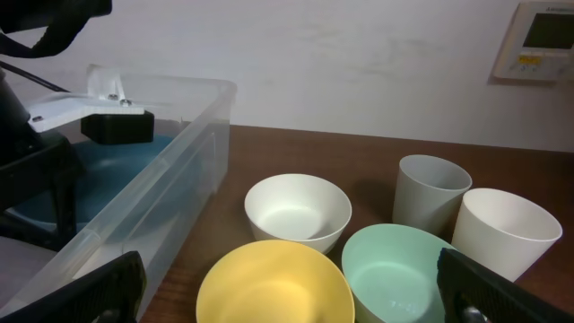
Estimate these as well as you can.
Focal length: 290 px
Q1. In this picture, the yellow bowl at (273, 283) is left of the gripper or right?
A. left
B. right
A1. A. left

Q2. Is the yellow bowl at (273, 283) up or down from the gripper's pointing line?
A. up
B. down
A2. B. down

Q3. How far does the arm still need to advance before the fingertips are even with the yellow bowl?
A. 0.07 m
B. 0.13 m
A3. B. 0.13 m

